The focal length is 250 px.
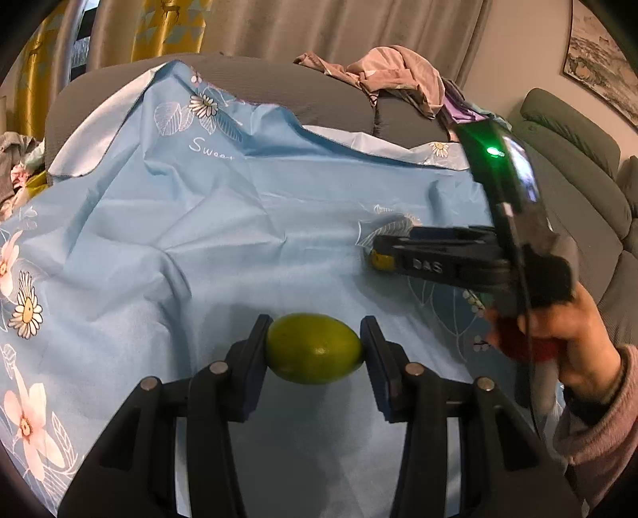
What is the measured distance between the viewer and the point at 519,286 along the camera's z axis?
3.95 inches

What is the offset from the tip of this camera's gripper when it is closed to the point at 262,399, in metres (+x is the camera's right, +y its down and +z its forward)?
(-0.038, 0.057, 0.010)

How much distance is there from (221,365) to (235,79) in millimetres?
472

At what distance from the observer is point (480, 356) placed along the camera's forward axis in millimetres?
193

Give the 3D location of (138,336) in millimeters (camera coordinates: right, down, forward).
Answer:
(-114, 48, 117)

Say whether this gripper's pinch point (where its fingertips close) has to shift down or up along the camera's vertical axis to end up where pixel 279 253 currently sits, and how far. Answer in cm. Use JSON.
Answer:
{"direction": "up", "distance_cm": 4.2}

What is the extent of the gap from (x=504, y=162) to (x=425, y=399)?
121 mm

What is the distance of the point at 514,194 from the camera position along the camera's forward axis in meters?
0.095

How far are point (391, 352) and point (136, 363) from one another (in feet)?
0.479

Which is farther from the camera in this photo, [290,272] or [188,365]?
[290,272]

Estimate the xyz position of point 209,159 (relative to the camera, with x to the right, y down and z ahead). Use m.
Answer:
(-0.185, -0.169, 0.354)

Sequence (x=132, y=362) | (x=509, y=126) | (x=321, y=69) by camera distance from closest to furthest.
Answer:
(x=132, y=362) → (x=321, y=69) → (x=509, y=126)

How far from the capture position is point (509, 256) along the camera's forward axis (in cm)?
10.5

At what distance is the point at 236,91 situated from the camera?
34.3cm

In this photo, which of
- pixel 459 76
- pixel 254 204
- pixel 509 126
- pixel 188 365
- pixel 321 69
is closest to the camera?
pixel 188 365

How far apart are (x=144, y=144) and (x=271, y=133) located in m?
0.225

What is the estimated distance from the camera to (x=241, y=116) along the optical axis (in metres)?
0.341

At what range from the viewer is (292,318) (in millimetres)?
102

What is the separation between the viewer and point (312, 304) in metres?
0.210

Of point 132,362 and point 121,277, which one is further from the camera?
point 121,277

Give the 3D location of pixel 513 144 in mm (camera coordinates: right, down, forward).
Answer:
(113, -68, 97)

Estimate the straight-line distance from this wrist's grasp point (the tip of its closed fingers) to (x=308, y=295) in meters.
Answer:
0.086

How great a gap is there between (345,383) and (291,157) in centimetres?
41.7

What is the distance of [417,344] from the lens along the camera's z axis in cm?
20.3

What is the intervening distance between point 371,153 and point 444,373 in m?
0.475

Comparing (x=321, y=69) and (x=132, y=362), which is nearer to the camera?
(x=132, y=362)

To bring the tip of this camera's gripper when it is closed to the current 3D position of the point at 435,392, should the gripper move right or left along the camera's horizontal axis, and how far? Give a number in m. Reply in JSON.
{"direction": "right", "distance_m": 0.036}
